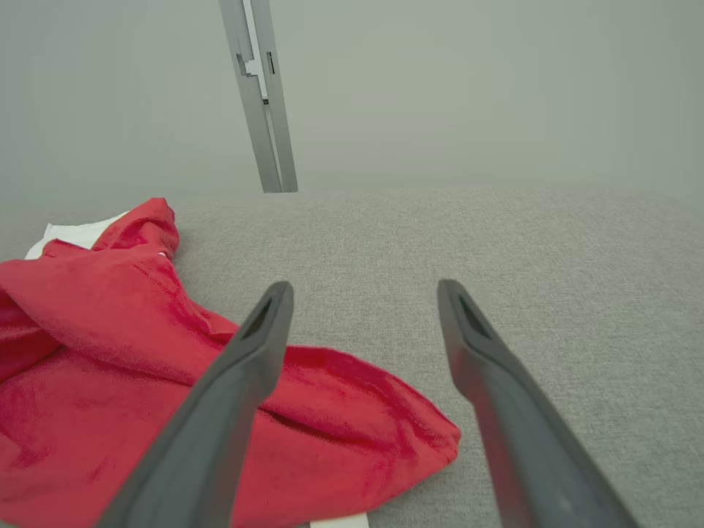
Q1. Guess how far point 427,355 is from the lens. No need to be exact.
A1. 22 cm

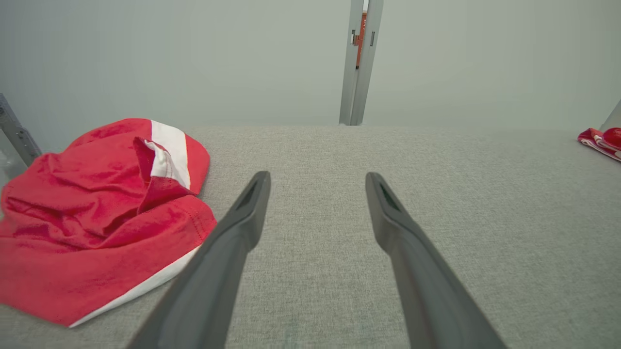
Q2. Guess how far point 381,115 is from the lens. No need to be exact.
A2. 75 cm

